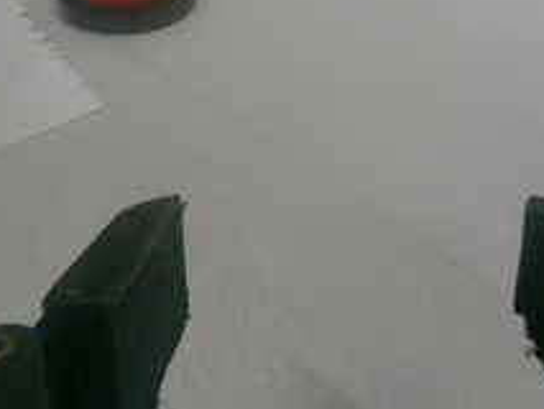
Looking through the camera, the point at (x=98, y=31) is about 270 millimeters away.
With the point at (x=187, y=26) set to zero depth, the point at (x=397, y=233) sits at -91 millimeters.
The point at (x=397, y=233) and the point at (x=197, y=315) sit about 70 millimeters from each other.
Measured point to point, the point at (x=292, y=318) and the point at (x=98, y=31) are 181 millimeters apart.
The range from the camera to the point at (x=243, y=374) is 151 millimeters.
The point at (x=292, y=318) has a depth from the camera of 163 millimeters.
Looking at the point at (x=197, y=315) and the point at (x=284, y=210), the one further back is the point at (x=284, y=210).
